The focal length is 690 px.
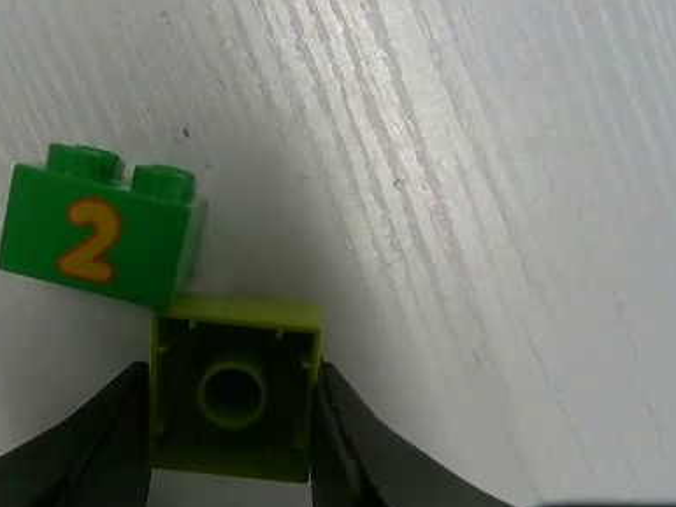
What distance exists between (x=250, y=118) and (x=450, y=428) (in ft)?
0.27

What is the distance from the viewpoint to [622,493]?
0.17m

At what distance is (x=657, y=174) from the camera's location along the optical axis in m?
0.15

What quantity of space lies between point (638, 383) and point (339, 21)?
0.10 metres

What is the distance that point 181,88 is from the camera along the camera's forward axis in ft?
0.47

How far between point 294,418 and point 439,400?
0.124 feet

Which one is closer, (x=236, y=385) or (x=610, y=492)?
(x=236, y=385)

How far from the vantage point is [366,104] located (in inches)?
5.81

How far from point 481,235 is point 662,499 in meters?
0.08

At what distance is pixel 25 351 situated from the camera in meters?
0.15

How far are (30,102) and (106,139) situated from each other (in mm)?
18

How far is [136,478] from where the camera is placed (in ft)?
0.37

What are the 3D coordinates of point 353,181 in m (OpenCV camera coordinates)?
(0.003, -0.015, 0.149)

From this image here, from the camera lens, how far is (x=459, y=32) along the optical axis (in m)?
0.15

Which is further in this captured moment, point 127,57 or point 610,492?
point 610,492

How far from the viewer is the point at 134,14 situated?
0.14 meters

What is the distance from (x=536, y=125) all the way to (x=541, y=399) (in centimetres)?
6.1

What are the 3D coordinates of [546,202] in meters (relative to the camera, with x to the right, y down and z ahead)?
(0.044, -0.011, 0.154)

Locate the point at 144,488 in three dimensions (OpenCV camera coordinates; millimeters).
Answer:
(-37, 45, 125)

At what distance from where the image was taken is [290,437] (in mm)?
137

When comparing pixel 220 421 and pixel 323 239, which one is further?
pixel 323 239
